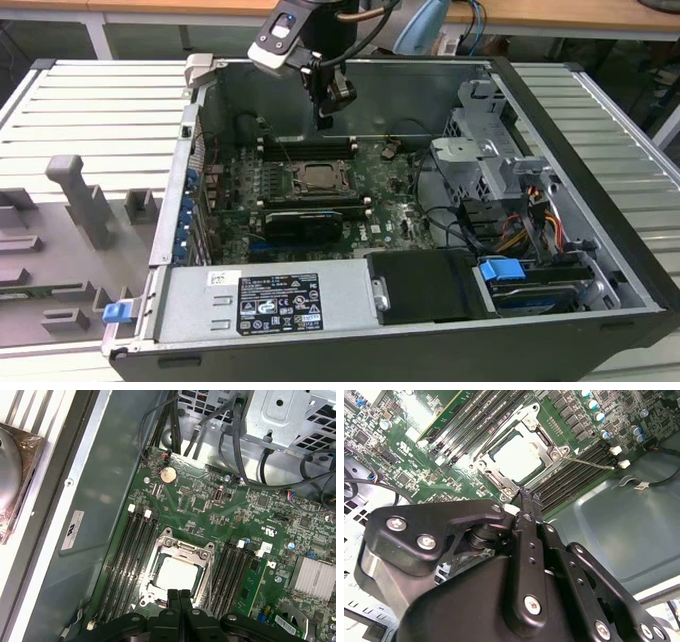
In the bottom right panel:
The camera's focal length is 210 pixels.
1. Depth check: which is nearer the camera, the point at (364, 489) or the chip at (517, 459)?
The chip at (517, 459).
2. Compute the norm of the vector from the chip at (517, 459) to the thin metal locking lever at (590, 462). Say it as you would aloud.
Eight centimetres.
3. Please compute the straight-line distance between the point at (517, 429) and the point at (632, 619). Say it as you would aloud.
Nineteen centimetres.
4. Does the point at (517, 429) sit beyond the 44 centimetres mark from the camera?
No.
5. Under 5 centimetres from the camera, the point at (632, 619)?
No.
6. How much farther off is the point at (620, 578) than the point at (622, 597)? Say it as you would aloud.
Seven centimetres.
